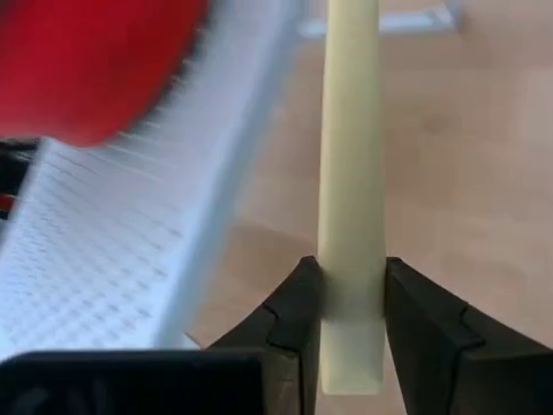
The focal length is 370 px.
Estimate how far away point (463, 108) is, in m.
0.23
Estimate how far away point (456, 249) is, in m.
0.21
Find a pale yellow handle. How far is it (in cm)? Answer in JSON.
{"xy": [350, 191], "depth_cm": 10.0}
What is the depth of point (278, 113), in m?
0.33
